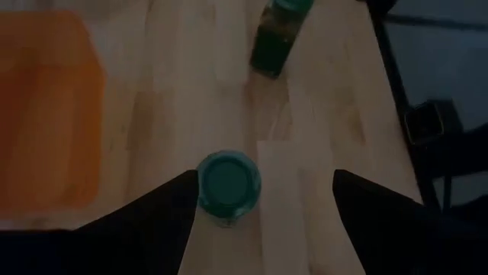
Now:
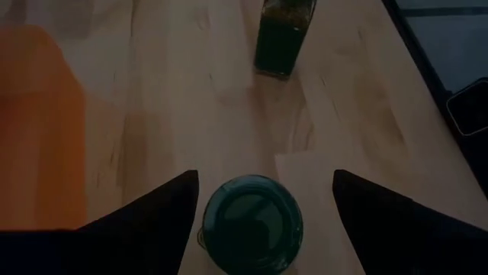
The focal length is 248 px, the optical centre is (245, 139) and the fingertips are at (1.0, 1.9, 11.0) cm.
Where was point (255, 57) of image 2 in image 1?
[251, 57]
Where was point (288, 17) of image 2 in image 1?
[279, 30]
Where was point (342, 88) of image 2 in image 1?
[321, 91]
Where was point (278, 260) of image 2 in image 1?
[241, 207]
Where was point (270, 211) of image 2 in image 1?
[239, 176]
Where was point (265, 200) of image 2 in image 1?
[237, 168]
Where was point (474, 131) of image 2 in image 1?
[420, 142]
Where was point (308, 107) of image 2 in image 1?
[290, 104]
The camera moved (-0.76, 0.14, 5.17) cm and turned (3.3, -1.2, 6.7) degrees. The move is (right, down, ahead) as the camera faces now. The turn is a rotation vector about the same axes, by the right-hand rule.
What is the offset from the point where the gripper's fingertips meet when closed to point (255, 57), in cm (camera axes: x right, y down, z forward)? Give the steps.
Same point in image 1: (251, 57)
Lens distortion: small
With the camera's turn undone = (251, 57) rotated by (-3.3, 1.2, -6.7) degrees = (247, 72)
Disparity in y = 72 − 57 = 15 px
Pixels from centre = 72 − 139 = -67 px
Depth = (focal length × move down − pixels from centre × move ahead) ÷ disparity = (248 × 0.14 − (-67) × 5.17) ÷ 15 = (34.72 − (-346.39)) ÷ 15 = 381.11 ÷ 15 = 25.4 cm
Right of the camera = (x − centre x) × depth ÷ focal length = (255 − 245) × 25.4 ÷ 248 = 1.0 cm
Down from the camera = (y − centre y) × depth ÷ focal length = (57 − 139) × 25.4 ÷ 248 = -8.4 cm
From the fingertips = (right, down, depth) − fingertips = (1.0, -8.4, 25.4) − (1.0, 1.9, 11.0) = (0.0, -10.3, 14.4) cm
Between the fingers? no
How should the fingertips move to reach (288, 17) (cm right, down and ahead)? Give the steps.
Same point in image 1: (279, 30)
Lens distortion: small
With the camera's turn undone = (279, 30) rotated by (-3.3, 1.2, -6.7) degrees = (272, 43)
Disparity in y = 43 − 17 = 26 px
Pixels from centre = 43 − 139 = -96 px
Depth = (focal length × move down − pixels from centre × move ahead) ÷ disparity = (248 × 0.14 − (-96) × 5.17) ÷ 26 = (34.72 − (-496.32)) ÷ 26 = 531.04 ÷ 26 = 20.4 cm
Right of the camera = (x − centre x) × depth ÷ focal length = (288 − 245) × 20.4 ÷ 248 = 3.5 cm
Down from the camera = (y − centre y) × depth ÷ focal length = (17 − 139) × 20.4 ÷ 248 = -10.0 cm
From the fingertips = (right, down, depth) − fingertips = (3.5, -10.0, 20.4) − (1.0, 1.9, 11.0) = (2.5, -11.9, 9.4) cm
Between the fingers? no
